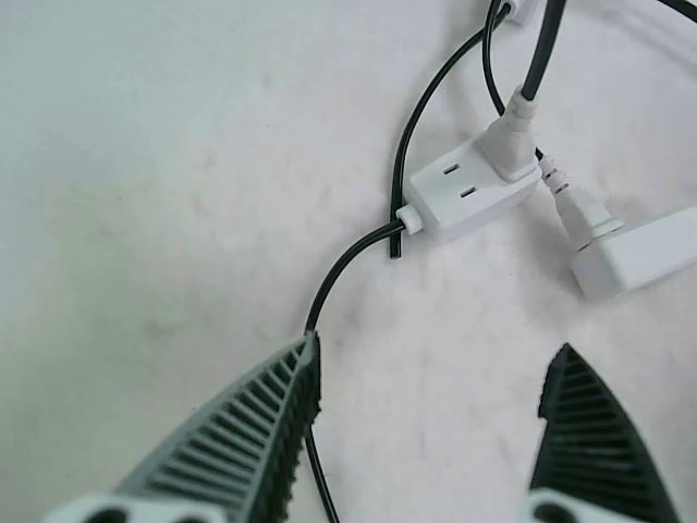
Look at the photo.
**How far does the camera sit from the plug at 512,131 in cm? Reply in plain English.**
The camera sees the plug at 512,131 at a depth of 16.8 cm.

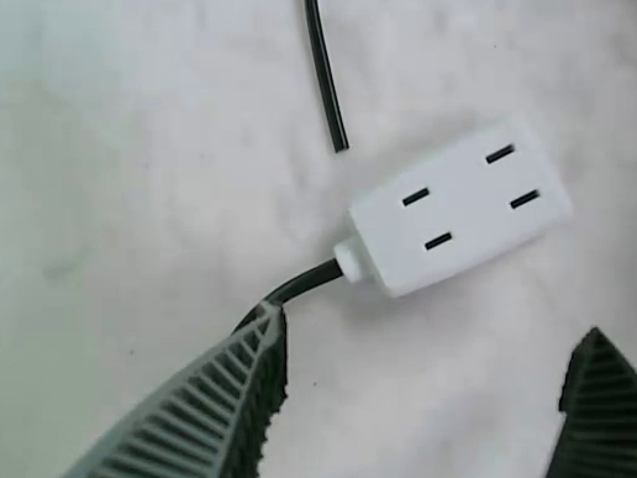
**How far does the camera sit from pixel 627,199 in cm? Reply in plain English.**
The camera sees pixel 627,199 at a depth of 13.9 cm.

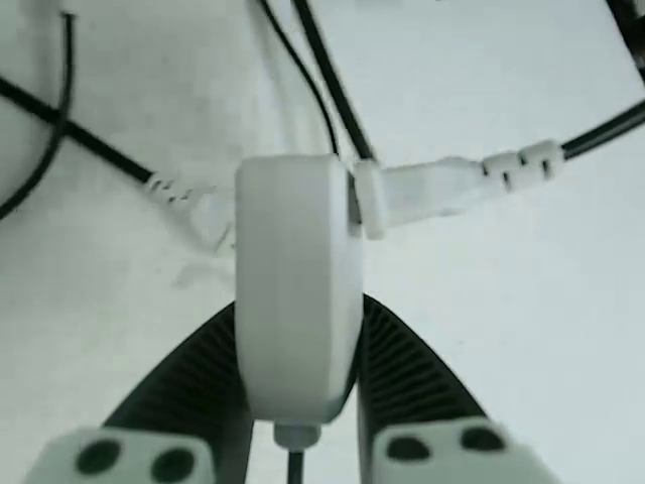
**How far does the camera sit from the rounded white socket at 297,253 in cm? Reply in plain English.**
The camera sees the rounded white socket at 297,253 at a depth of 9.3 cm.

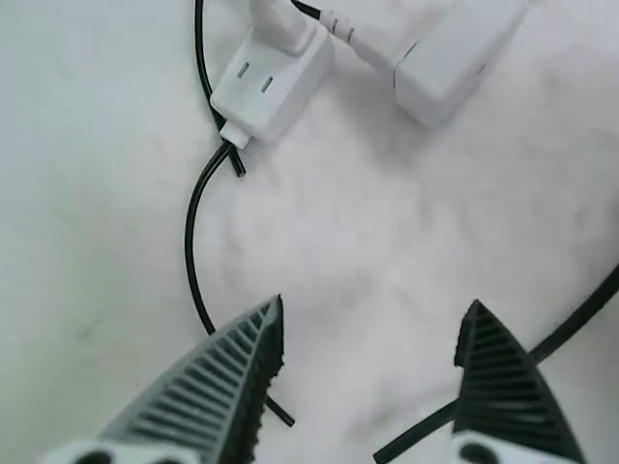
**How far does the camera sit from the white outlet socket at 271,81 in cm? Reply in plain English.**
The camera sees the white outlet socket at 271,81 at a depth of 16.4 cm.

